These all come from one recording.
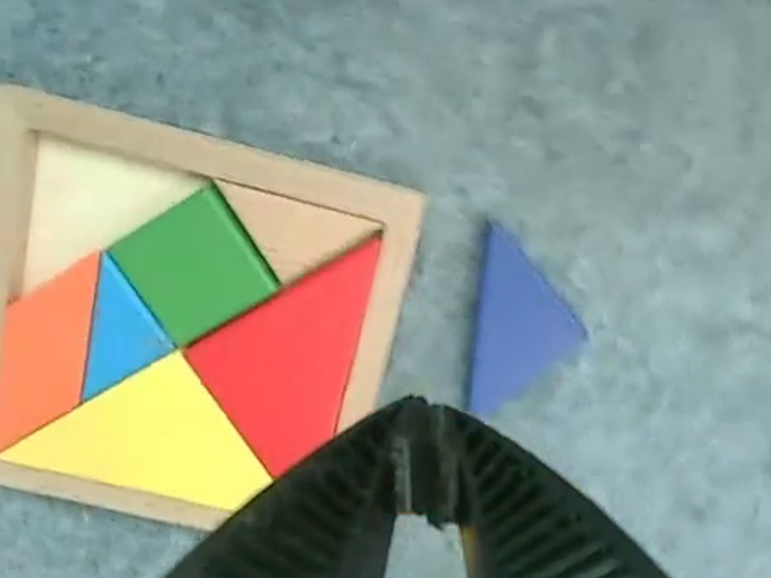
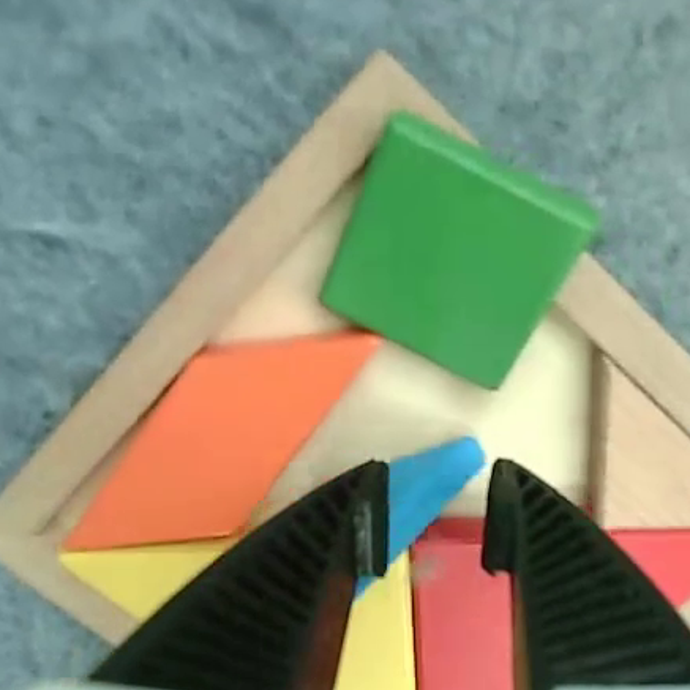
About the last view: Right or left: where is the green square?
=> right
